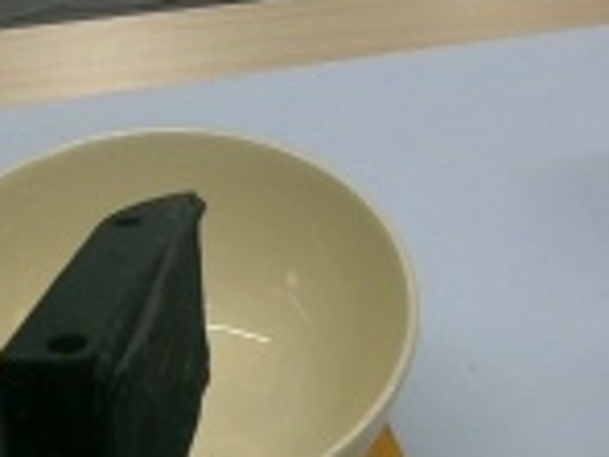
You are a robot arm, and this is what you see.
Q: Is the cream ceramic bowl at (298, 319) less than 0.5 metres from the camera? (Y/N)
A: Y
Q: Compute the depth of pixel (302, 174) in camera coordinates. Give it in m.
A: Depth: 0.246 metres.
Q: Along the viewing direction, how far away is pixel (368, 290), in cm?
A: That's 23.3 centimetres.
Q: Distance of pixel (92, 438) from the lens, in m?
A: That's 0.071 metres.
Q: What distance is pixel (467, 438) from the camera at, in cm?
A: Depth: 26.3 centimetres.
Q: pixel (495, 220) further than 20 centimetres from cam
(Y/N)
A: Y
